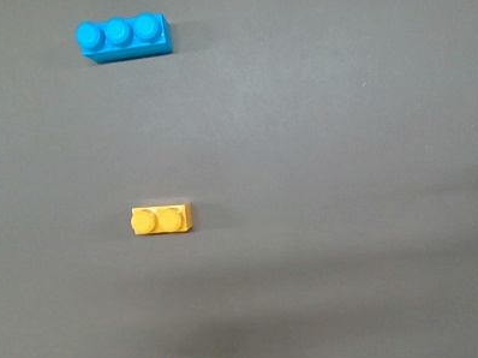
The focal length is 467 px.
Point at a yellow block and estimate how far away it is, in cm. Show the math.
Pixel: (161, 219)
Endpoints: (131, 221), (191, 216)
Size in pixels = √((191 - 131)² + (221 - 216)²) = 60 px
Actual size ≈ 6.8 cm
Distance = focal length · actual size / size in pixels = 467 · 6.8 / 60 = 52.9 cm
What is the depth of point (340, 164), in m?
0.56
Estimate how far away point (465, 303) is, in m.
0.59
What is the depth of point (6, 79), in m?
0.55
